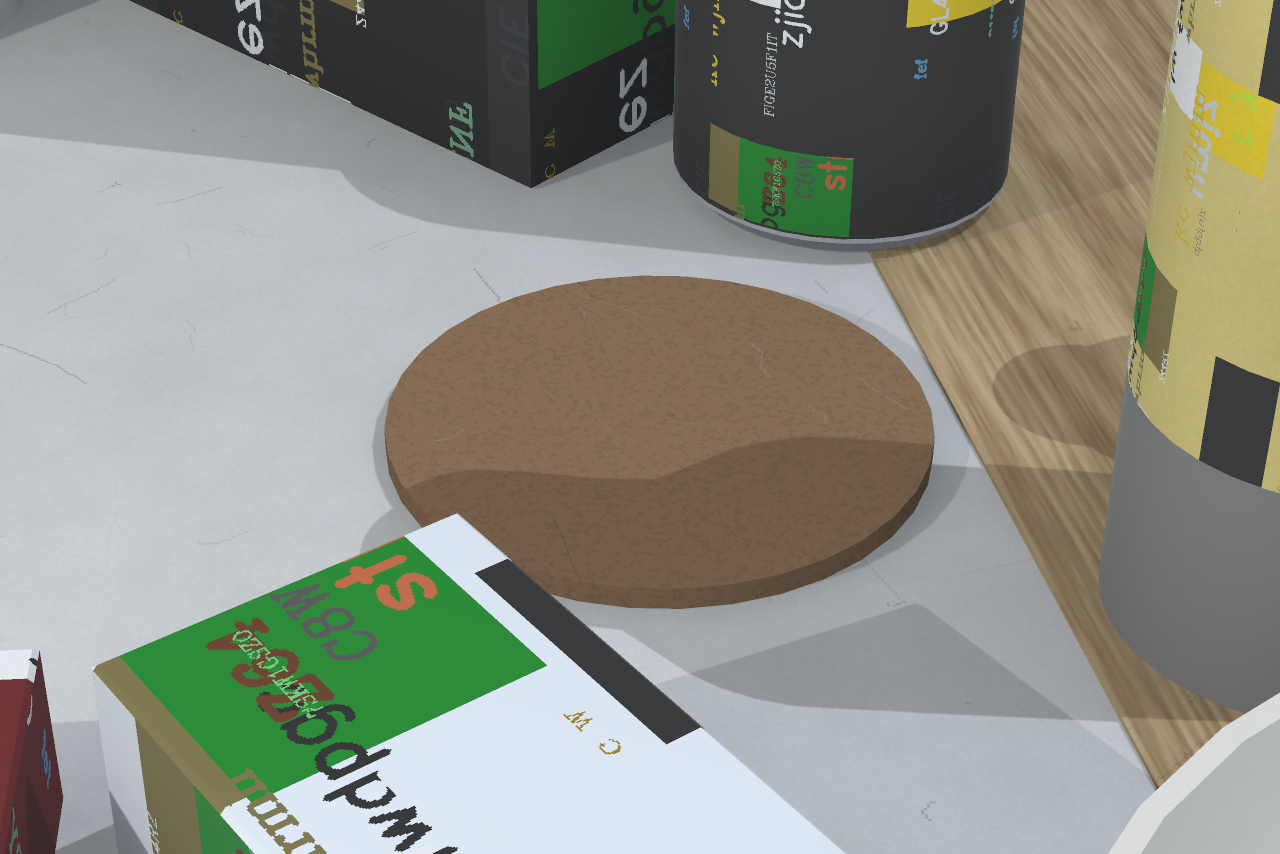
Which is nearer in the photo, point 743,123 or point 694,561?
point 694,561

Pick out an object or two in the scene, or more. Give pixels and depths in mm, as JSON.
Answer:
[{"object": "coaster", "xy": [663, 439], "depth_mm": 432}]

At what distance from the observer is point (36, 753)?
1.126ft

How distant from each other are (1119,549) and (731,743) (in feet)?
0.220

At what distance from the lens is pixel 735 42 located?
1.541ft

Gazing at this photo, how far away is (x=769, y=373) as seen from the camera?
0.449 m

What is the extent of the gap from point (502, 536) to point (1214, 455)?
11.4 cm

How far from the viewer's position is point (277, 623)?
331 millimetres

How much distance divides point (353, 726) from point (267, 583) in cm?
9.5

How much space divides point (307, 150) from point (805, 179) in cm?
10.8

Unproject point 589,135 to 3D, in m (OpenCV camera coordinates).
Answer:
(-0.010, -0.058, 0.516)

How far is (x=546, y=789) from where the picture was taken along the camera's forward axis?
0.306m

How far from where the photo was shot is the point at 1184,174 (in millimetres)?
351

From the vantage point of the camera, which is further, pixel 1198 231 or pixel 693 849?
pixel 1198 231

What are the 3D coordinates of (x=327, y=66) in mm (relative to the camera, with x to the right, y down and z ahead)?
(-65, -75, 537)

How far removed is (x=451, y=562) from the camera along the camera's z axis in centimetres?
34.2

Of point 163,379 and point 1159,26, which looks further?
point 1159,26

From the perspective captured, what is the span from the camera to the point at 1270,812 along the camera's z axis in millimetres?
298
